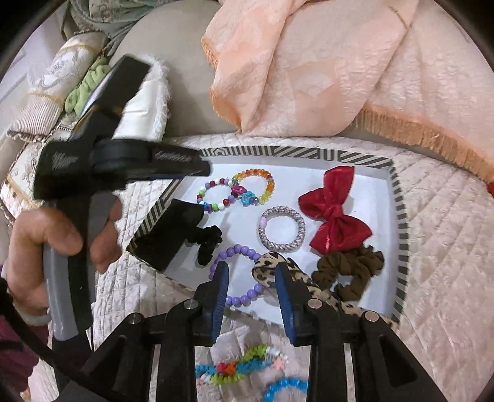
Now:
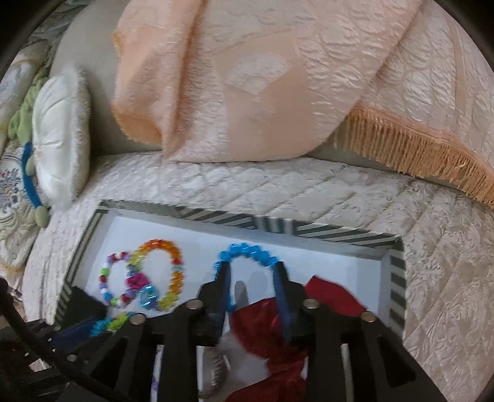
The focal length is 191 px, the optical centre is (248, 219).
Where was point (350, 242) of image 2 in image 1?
[367, 164]
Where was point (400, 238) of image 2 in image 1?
[391, 160]
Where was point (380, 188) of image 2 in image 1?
[384, 151]
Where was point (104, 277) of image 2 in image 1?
[201, 195]
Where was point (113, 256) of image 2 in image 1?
[212, 182]
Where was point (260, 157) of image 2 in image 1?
[313, 133]
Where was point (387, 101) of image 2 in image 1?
[381, 100]
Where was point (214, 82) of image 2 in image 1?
[286, 86]
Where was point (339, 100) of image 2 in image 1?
[356, 100]
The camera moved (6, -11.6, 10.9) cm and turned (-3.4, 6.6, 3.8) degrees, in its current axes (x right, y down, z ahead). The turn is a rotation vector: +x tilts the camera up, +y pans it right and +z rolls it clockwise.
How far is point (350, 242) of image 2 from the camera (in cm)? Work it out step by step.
Match in image 1: (367, 164)
Lens distortion: too large to triangulate
Depth by eye ≈ 12.2 cm
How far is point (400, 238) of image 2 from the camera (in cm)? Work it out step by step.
Match in image 1: (391, 160)
Lens distortion: too large to triangulate
Depth by eye ≈ 9.8 cm
